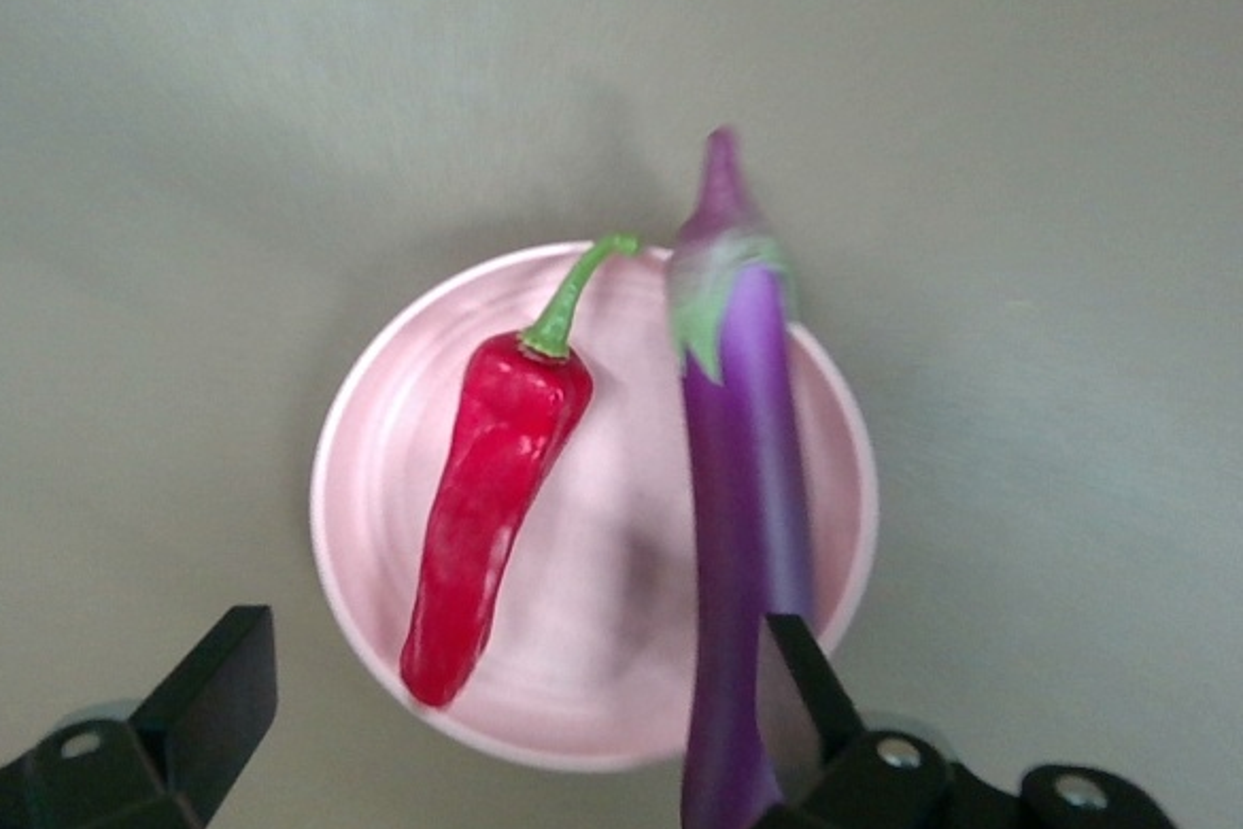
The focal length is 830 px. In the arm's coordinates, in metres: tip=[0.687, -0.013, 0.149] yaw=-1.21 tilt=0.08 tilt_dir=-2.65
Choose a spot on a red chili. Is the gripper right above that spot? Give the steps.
Red chili: pixel (489, 506)
Spot straight below the gripper: (534, 486)
Error right in the image ~ -0.014 m
Error up in the image ~ -0.006 m
Image right, in the arm's axes = (cos(yaw), sin(yaw)) = (cos(-1.21), sin(-1.21)) = (0.353, -0.936)
Image up, in the arm's axes = (-sin(yaw), cos(yaw)) = (0.936, 0.353)
Move = error right * image right + error up * image up = -0.014 * (0.353, -0.936) + (-0.006) * (0.936, 0.353) = (-0.011, 0.011) m
New position = tip + move = (0.687, -0.013) + (-0.011, 0.011) = (0.676, -0.002) m
Length of the move = sqrt((-0.011)**2 + 0.011**2) = 0.016 m
Lined up (within 0.02 m)? 0.016 < 0.02, so yes
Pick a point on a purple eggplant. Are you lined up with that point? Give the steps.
Purple eggplant: pixel (744, 489)
Spot straight below the gripper: (534, 486)
Error right in the image ~ 0.065 m
Error up in the image ~ 0.003 m
Image right, in the arm's axes = (cos(yaw), sin(yaw)) = (cos(-1.21), sin(-1.21)) = (0.353, -0.936)
Image up, in the arm's axes = (-sin(yaw), cos(yaw)) = (0.936, 0.353)
Move = error right * image right + error up * image up = 0.065 * (0.353, -0.936) + 0.003 * (0.936, 0.353) = (0.026, -0.060) m
New position = tip + move = (0.687, -0.013) + (0.026, -0.060) = (0.713, -0.073) m
Length of the move = sqrt(0.026**2 + (-0.060)**2) = 0.065 m
Lined up (within 0.02 m)? 0.065 >= 0.02, so no
